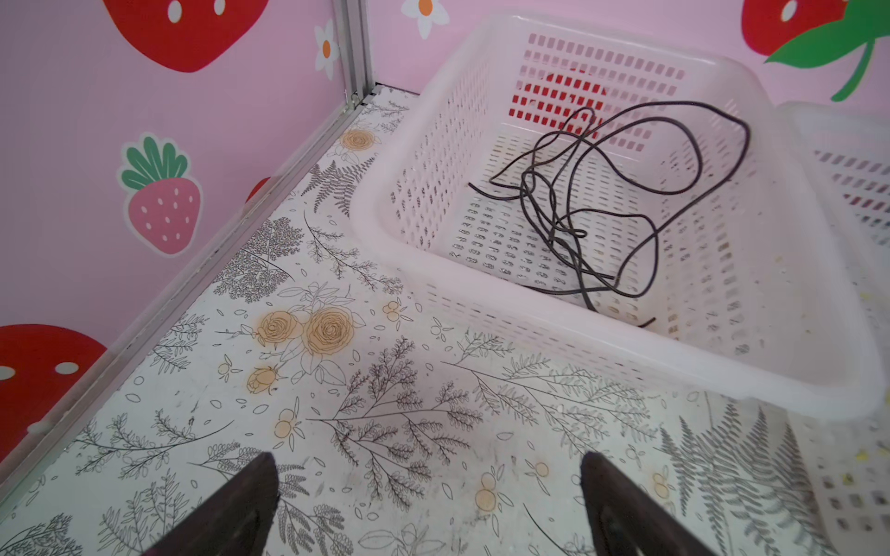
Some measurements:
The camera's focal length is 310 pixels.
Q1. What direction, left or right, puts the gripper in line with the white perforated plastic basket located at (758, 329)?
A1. right

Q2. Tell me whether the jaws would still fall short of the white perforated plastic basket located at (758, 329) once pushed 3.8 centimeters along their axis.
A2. yes

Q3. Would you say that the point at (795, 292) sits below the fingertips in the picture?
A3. no

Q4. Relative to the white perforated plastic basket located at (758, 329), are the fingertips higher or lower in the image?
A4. lower

